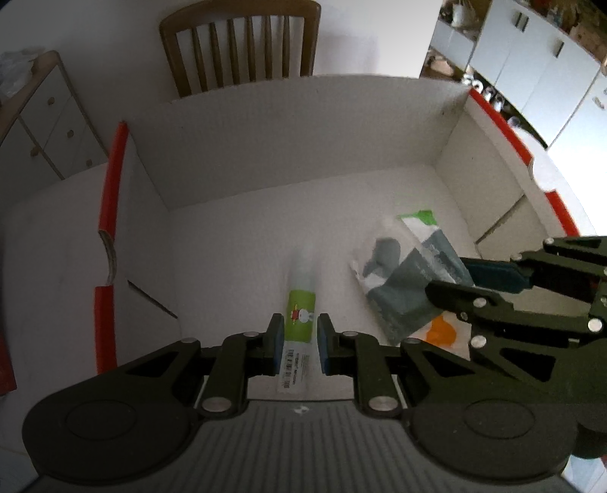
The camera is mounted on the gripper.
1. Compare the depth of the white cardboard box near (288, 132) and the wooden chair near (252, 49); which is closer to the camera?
the white cardboard box
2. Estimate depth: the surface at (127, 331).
about 10.8 cm
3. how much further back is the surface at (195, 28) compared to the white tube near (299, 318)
about 39.6 cm
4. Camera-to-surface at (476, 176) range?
about 21.2 cm
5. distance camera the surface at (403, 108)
about 19.4 cm
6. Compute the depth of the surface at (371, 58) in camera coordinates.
about 84.4 cm
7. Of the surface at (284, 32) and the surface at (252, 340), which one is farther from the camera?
the surface at (284, 32)
